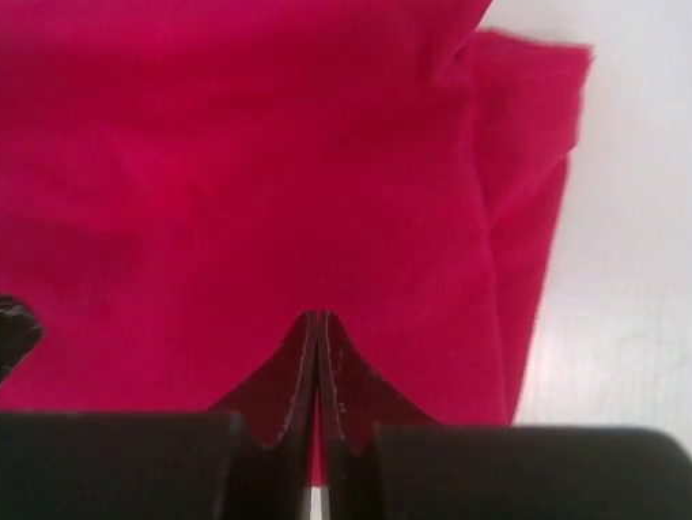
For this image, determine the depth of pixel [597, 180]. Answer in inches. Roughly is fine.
10 inches.
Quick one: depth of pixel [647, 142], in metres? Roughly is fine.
0.26 metres.
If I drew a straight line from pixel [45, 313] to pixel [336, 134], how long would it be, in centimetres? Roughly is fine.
16 centimetres.
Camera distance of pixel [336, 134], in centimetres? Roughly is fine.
25 centimetres.
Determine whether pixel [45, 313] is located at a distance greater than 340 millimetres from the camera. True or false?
False.
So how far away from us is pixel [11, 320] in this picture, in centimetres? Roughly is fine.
13 centimetres.
